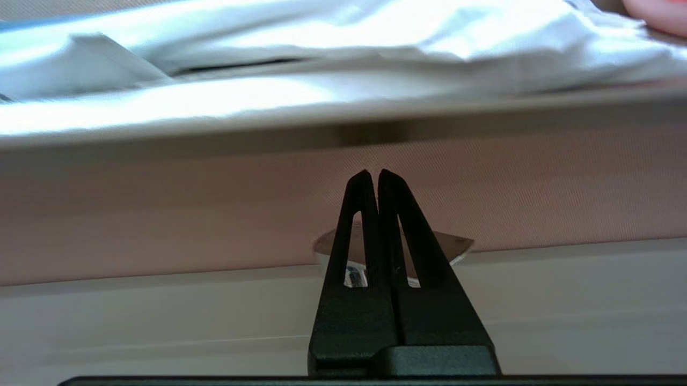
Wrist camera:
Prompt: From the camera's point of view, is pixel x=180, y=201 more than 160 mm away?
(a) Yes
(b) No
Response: a

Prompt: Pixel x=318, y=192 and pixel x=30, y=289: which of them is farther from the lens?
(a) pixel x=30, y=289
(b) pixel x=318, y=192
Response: a

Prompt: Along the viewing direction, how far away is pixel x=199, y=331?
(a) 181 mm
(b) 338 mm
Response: b

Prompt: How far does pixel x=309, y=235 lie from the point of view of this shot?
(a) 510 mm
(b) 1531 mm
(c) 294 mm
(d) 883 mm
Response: c

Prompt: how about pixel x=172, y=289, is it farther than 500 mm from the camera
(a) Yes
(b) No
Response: b

